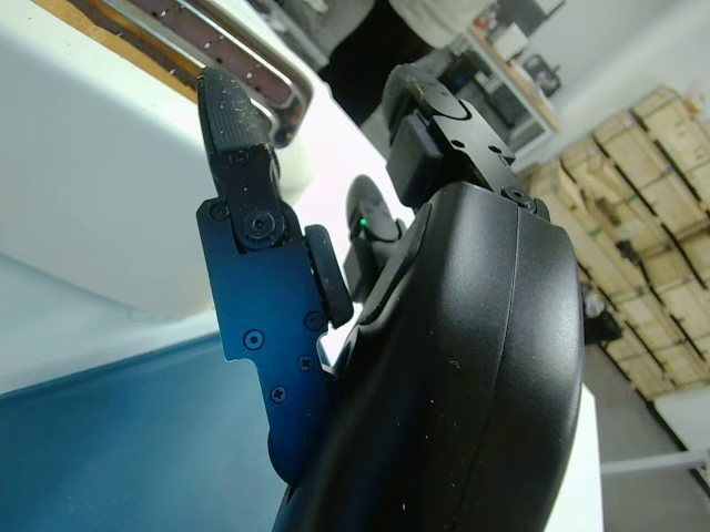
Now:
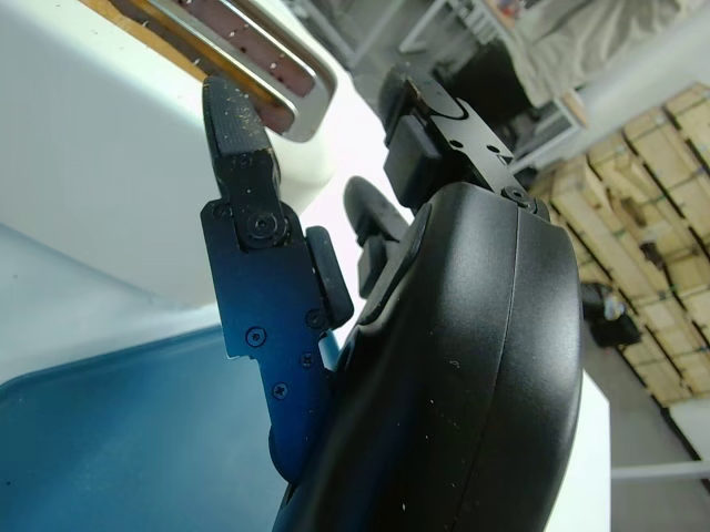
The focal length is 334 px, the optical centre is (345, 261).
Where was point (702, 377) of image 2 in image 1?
[684, 369]
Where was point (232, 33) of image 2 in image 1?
[207, 44]
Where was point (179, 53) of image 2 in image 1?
[154, 63]
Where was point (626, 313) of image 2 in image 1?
[606, 310]
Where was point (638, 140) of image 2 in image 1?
[608, 142]
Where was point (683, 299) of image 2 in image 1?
[661, 294]
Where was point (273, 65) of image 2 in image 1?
[249, 75]
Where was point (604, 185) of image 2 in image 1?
[578, 187]
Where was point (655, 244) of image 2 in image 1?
[630, 242]
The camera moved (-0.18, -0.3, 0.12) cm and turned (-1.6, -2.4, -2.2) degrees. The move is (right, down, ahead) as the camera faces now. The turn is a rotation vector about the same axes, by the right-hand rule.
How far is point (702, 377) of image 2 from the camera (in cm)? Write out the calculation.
Same point in image 1: (684, 369)
Lens distortion: too large to triangulate
Depth ≈ 251.2 cm
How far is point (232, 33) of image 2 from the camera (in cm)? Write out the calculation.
Same point in image 1: (207, 44)
Lens distortion: small
With the camera's turn undone = (207, 44) rotated by (1.6, 2.4, 2.2) degrees = (229, 29)
Parallax in y = 29 − 33 = -4 px, too small to triangulate
Depth ≈ 18.3 cm
